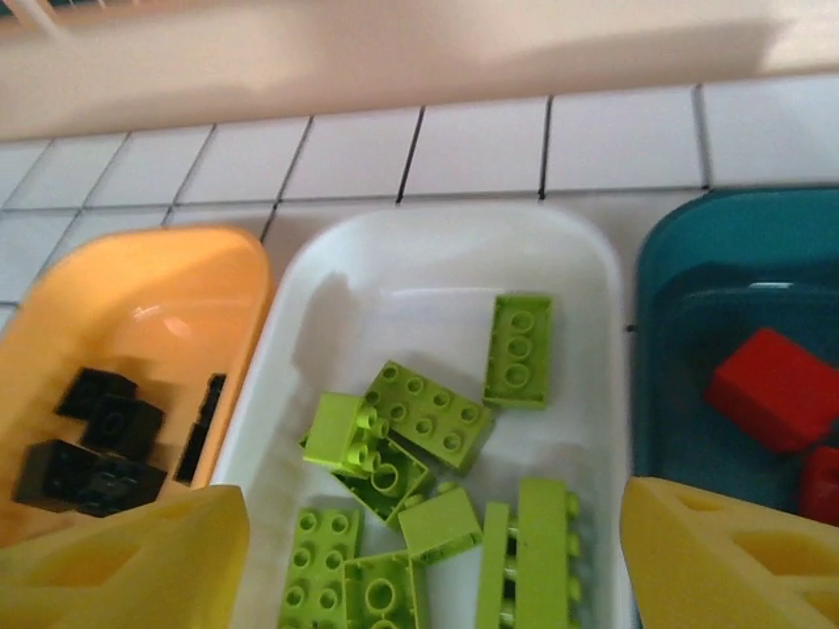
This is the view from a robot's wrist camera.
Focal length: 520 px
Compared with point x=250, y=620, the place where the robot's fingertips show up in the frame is higher.
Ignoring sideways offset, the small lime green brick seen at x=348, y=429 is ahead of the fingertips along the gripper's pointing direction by 11.1 centimeters.
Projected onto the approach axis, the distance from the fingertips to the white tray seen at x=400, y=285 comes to 22.1 centimeters.
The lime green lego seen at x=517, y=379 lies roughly 17.8 centimeters from the fingertips.
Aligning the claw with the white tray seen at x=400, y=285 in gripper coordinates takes 1.4 centimeters left and 4.8 centimeters down.
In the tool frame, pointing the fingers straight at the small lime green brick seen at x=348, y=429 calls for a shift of 3.3 centimeters left and 7.0 centimeters down.
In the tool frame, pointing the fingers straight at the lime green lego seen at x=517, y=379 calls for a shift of 4.7 centimeters right and 7.2 centimeters down.
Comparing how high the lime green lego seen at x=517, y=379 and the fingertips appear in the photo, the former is higher.
